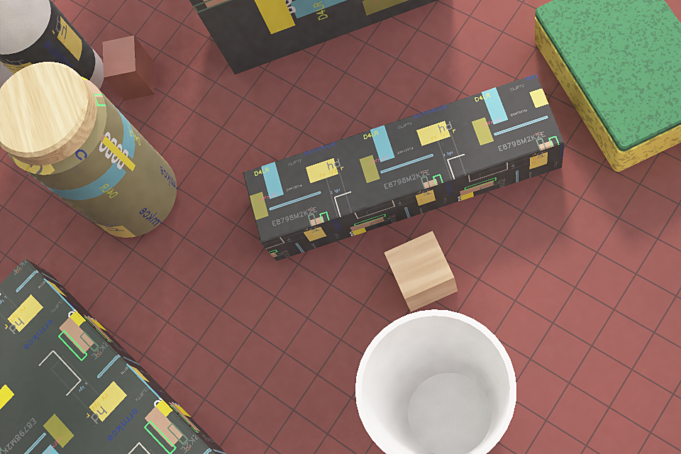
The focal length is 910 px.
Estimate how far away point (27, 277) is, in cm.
56.4
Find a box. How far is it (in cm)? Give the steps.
Location: (405, 168)
Opposite edges: (255, 218), (554, 118)
Apparent size = √((554 - 255)² + (218 - 118)²) = 315 px
Real size ≈ 18.4 cm
Depth = focal length · real size / apparent size = 910 · 18.4 / 315 = 53.2 cm
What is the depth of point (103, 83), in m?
0.638
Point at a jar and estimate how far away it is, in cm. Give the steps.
Location: (84, 150)
Opposite edges: (47, 188), (121, 114)
Apparent size = √((121 - 47)² + (188 - 114)²) = 105 px
Real size ≈ 5.8 cm
Depth = focal length · real size / apparent size = 910 · 5.8 / 105 = 50.3 cm
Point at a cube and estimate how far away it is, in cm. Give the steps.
Location: (421, 271)
Opposite edges: (408, 241), (435, 301)
Apparent size = √((435 - 408)² + (301 - 241)²) = 66 px
Real size ≈ 4.0 cm
Depth = focal length · real size / apparent size = 910 · 4.0 / 66 = 55.2 cm
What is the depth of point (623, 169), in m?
0.545
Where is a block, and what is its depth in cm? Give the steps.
Location: (128, 68)
Opposite edges: (122, 37), (134, 98)
Apparent size = √((134 - 122)² + (98 - 37)²) = 62 px
Real size ≈ 4.2 cm
Depth = focal length · real size / apparent size = 910 · 4.2 / 62 = 61.6 cm
